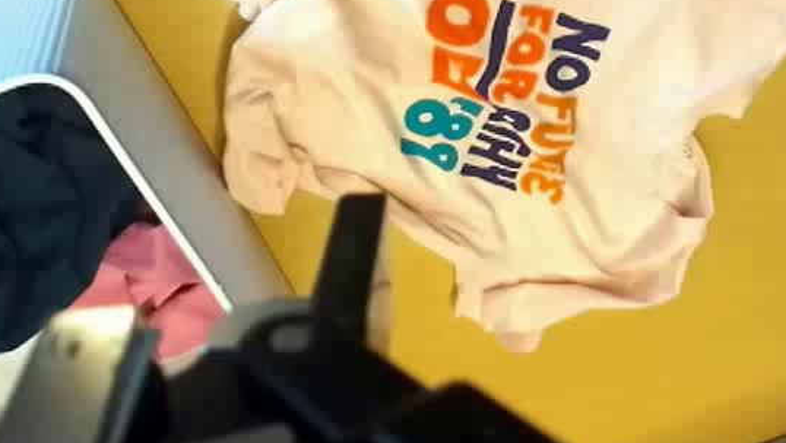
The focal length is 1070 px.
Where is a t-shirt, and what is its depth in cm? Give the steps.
Pixel: (512, 18)
Edges: (225, 115), (763, 80)
Size in the image = √((763 - 225)² + (115 - 80)²) = 539 px
Real size ≈ 40.8 cm
Distance from the camera = focal length · real size / size in the image = 1070 · 40.8 / 539 = 81.0 cm
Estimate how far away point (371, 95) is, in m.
0.786
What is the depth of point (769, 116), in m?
0.879
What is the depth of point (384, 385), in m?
0.105
